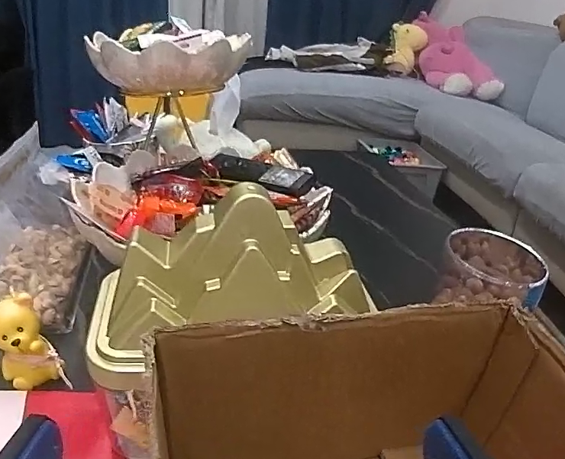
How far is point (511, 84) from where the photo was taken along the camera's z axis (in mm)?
2068

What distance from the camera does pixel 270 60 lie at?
215.5 centimetres

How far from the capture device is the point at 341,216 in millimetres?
752

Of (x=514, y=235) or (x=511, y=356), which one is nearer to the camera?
(x=511, y=356)

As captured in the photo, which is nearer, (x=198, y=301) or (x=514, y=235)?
(x=198, y=301)

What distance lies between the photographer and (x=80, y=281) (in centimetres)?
51.9

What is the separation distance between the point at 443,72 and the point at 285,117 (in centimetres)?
93.4

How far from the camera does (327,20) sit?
2.496 meters

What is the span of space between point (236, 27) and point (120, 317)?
8.051 feet

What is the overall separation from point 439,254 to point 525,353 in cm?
40.6

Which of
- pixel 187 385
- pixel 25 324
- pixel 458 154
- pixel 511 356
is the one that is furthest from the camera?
pixel 458 154

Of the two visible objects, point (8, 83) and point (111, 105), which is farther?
point (8, 83)

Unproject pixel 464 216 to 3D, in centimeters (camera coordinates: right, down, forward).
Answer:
(70.2, -6.3, 171.9)

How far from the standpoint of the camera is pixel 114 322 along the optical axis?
0.286 m

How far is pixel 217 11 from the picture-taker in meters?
2.320

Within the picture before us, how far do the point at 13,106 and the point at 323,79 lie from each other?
1.479 m

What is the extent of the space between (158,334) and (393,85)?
78.25 inches

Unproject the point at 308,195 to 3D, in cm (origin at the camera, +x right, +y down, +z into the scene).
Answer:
(2.9, -3.6, 50.7)

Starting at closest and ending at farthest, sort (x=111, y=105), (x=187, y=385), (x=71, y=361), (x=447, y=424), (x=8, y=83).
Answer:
(x=447, y=424)
(x=187, y=385)
(x=71, y=361)
(x=111, y=105)
(x=8, y=83)

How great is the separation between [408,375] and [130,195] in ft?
1.269

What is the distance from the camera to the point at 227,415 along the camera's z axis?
0.264m

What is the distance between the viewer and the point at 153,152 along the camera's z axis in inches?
23.71

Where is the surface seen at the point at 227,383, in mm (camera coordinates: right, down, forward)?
(-30, 86, 252)
